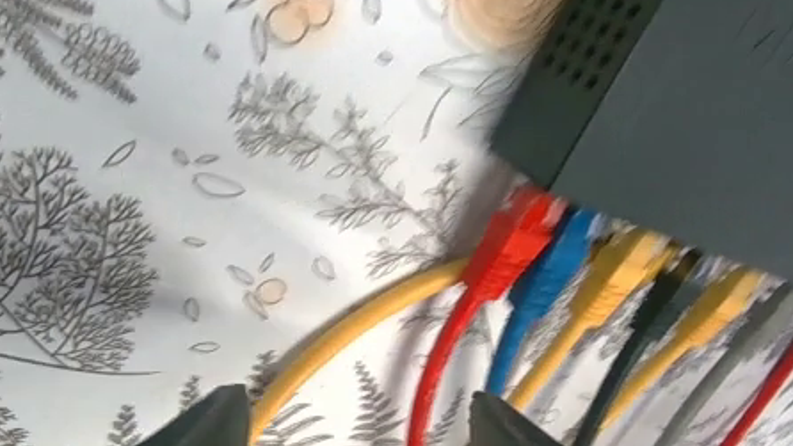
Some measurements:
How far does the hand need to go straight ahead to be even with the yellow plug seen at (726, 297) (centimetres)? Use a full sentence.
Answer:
For the fingertips to be even with the yellow plug seen at (726, 297), the arm must advance 6.7 cm.
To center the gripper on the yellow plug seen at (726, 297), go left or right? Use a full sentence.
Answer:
From the hand's current position, the yellow plug seen at (726, 297) is to the right.
